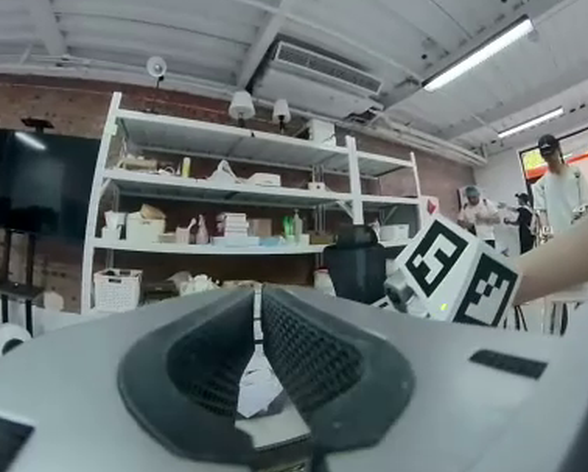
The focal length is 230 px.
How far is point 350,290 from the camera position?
62.49 inches

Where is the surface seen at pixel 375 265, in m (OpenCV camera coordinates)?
(0.580, 0.222, 1.703)

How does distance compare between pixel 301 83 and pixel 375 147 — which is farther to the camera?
pixel 375 147

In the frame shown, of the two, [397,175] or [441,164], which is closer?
[397,175]

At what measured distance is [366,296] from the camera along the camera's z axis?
161.1 cm

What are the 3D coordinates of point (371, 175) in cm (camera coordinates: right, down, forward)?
(98.7, -73.1, 286.3)

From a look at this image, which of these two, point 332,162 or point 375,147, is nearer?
point 332,162

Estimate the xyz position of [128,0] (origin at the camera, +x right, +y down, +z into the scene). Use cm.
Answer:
(-127.9, -178.1, 94.1)

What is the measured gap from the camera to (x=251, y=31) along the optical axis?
1535 mm

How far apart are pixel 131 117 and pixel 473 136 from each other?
18.620ft

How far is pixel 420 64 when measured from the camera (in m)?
2.022

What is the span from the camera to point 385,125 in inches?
112.16

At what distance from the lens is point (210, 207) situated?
6.509ft

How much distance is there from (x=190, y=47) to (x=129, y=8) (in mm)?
686

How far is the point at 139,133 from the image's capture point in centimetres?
137.7

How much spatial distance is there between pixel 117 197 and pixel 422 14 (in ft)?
9.989

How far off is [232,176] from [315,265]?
4.313 feet

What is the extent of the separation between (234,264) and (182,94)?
5.780 ft

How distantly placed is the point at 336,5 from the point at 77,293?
319.9 centimetres

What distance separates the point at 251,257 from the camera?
2.156 m

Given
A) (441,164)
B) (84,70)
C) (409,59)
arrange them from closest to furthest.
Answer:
(84,70)
(409,59)
(441,164)

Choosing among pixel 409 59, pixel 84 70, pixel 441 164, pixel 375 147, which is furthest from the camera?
pixel 441 164

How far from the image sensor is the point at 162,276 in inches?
69.98
